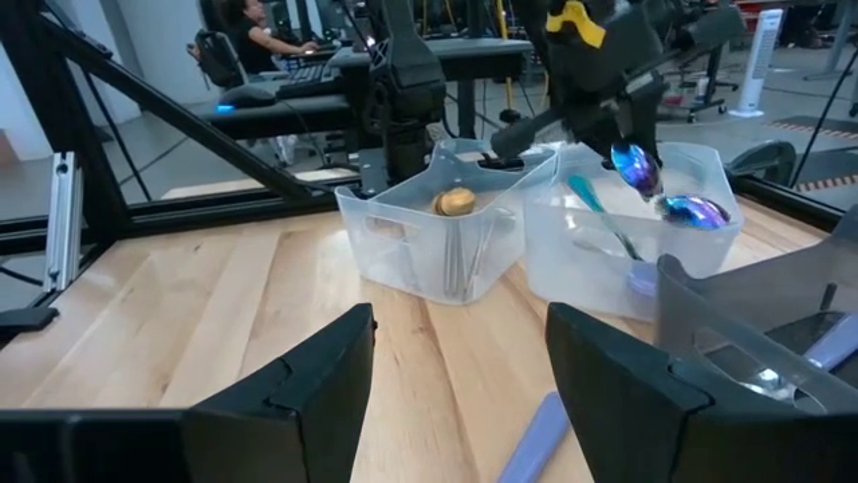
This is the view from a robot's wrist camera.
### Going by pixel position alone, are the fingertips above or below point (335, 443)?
In the photo, the fingertips are above point (335, 443).

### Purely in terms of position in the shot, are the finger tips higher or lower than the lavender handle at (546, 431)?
In the shot, the finger tips appear higher than the lavender handle at (546, 431).

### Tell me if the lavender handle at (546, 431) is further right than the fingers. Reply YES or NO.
YES

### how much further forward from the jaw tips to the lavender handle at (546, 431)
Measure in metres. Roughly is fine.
About 0.08 metres, forward only.

